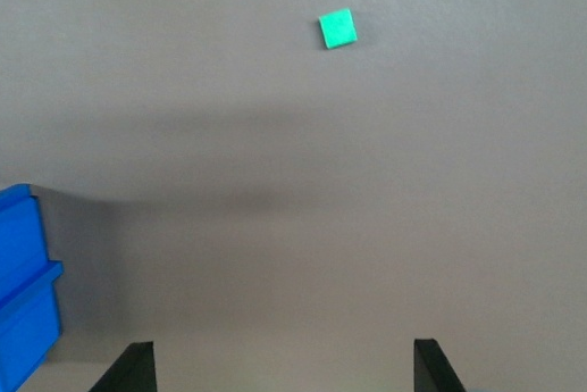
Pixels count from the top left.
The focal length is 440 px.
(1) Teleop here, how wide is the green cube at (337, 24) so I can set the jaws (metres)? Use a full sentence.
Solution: The green cube at (337, 24) has a width of 0.036 m.
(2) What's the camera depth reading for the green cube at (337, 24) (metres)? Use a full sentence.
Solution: Judging by eye, the green cube at (337, 24) is 0.492 m from the camera.
